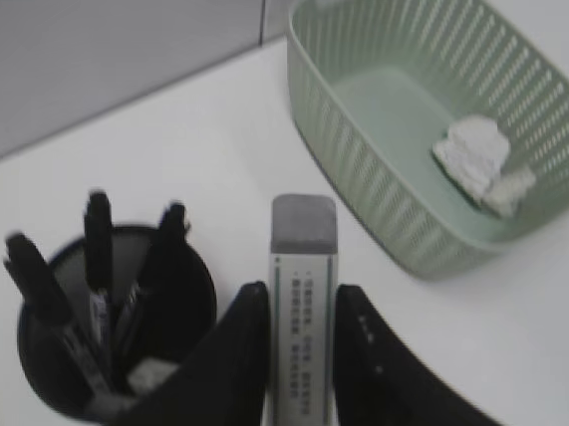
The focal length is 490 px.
- How far away does the waste paper at <474, 151> sit from the point where this was shot, in inches? Just the number.
= 14.7
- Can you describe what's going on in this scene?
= A black gripper is holding a white item with a grey end above a white surface. Nearby are a round black holder with dark pen-like items in it and a ribbed pale green container with crumpled white material inside.
- If I drew a straight line from the point at <302, 298> to the waste paper at <474, 151>, how long would it be, in inches? Just the number.
= 12.1
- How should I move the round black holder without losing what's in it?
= Grip it by its outer sides and keep it upright so the items standing in it don't fall out.
- I'd like to know which is nearer the camera: the pen holder at <112, 317> or the point at <302, 298>.
= point at <302, 298>
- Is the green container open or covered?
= It is open at the top, with no lid on it.
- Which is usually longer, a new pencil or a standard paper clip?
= A new pencil is usually much longer than a standard paper clip.
